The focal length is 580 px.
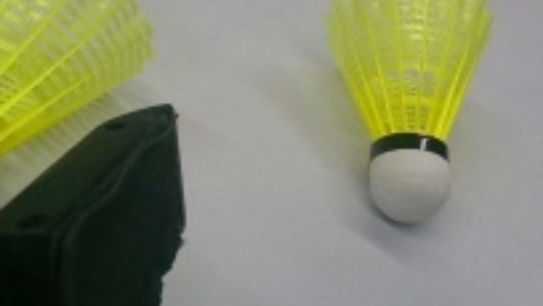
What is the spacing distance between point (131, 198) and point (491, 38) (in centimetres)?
26.4

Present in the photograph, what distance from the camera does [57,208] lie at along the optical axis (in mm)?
68

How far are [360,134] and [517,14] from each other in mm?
173

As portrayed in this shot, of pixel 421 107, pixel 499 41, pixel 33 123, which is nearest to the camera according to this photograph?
pixel 33 123

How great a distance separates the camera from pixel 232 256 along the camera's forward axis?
0.170m

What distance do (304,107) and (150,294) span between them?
0.144 m

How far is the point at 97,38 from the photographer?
0.158 m

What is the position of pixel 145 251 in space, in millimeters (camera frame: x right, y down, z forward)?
(-16, 13, 83)

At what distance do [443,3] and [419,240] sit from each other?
0.263 feet

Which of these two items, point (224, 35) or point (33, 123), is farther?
point (224, 35)

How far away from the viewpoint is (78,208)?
0.068 m

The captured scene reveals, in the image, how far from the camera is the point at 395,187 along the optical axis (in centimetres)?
17.8

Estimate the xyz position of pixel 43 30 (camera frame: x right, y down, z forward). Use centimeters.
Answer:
(-5.5, -3.1, 15.0)

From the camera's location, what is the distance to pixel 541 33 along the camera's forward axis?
0.313 m

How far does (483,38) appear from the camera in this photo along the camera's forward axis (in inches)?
7.90

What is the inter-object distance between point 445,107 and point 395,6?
0.038m

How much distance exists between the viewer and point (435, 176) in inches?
6.89

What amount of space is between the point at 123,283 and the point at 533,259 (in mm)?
160

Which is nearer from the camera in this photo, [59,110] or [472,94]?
[59,110]

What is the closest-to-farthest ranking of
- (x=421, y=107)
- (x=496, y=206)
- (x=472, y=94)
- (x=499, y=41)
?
(x=421, y=107) < (x=496, y=206) < (x=472, y=94) < (x=499, y=41)

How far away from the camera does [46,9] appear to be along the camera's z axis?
0.490 feet

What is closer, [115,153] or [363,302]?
[115,153]

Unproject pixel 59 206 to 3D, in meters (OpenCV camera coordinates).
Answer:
(-0.023, 0.006, 0.069)
